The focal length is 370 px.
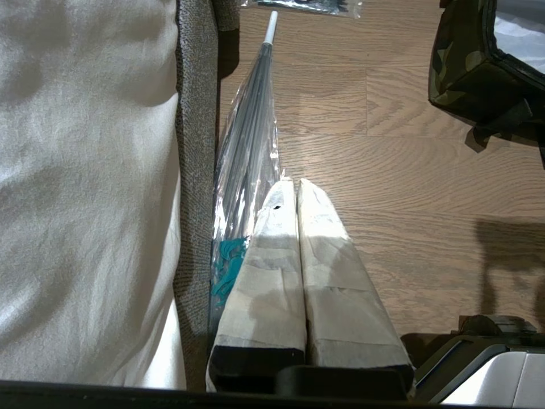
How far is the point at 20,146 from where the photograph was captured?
0.409 feet

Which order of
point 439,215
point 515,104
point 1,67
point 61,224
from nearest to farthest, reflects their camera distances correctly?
1. point 1,67
2. point 61,224
3. point 515,104
4. point 439,215

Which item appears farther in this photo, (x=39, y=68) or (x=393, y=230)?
(x=393, y=230)

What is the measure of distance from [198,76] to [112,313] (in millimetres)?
281

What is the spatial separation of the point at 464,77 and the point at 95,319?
0.60 metres

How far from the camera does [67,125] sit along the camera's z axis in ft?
0.50

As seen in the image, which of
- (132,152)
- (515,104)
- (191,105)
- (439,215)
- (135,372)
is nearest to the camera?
(132,152)

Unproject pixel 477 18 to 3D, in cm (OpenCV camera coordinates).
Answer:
(29.6, -27.0, 54.4)

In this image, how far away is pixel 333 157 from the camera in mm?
652

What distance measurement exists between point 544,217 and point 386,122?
31.2 centimetres

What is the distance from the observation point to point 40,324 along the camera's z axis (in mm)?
131

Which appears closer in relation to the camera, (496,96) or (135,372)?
(135,372)

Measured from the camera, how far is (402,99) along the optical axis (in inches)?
26.38

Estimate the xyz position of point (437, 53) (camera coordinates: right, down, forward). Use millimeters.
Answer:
(290, -265, 657)

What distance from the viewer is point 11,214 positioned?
0.12 m

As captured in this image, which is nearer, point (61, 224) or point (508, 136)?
point (61, 224)

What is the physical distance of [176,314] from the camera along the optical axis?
0.30 meters

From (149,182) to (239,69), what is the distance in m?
0.52

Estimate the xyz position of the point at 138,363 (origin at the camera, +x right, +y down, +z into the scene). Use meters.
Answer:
(-0.089, 0.106, 0.240)

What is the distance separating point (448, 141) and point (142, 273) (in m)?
0.61

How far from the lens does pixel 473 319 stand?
603mm

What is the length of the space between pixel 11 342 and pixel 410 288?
602 mm

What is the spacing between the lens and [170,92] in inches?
11.38
